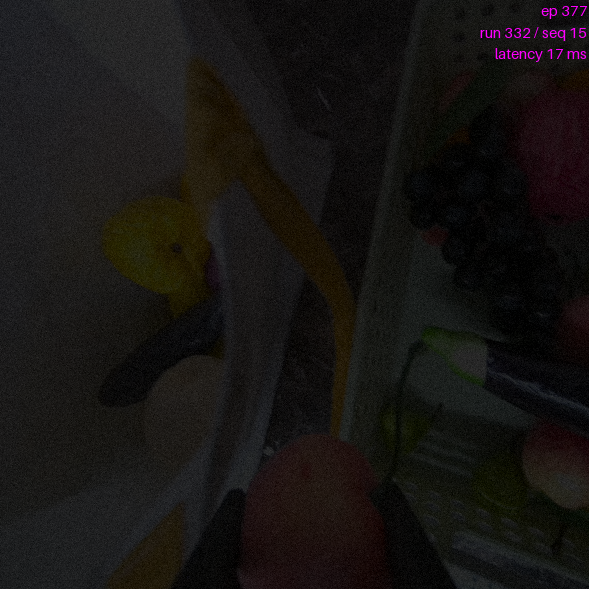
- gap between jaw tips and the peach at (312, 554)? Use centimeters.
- About 2.3 centimeters
